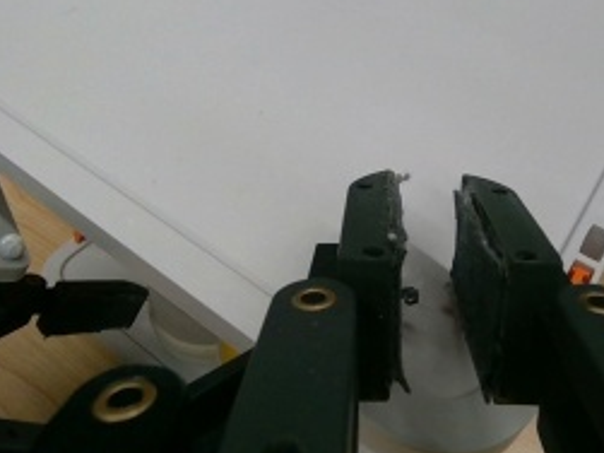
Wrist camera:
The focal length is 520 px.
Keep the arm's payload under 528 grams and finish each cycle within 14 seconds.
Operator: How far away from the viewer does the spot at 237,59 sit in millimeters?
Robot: ~164 mm
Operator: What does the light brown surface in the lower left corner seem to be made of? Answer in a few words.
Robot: Wood, or a wood-look material
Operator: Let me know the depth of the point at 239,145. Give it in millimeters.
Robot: ~142 mm
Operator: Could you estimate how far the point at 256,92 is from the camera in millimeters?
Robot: ~155 mm
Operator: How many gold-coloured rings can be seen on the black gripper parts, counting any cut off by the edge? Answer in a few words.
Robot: Three rings
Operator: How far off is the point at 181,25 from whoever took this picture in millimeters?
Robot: ~175 mm
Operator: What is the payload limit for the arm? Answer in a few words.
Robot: 528 grams
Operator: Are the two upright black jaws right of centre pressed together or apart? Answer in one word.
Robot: Apart
